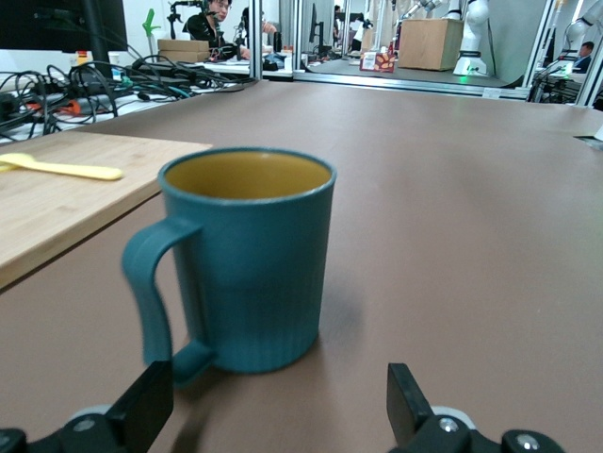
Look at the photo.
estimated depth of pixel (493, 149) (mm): 638
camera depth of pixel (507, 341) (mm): 211
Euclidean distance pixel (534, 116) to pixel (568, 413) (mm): 1073
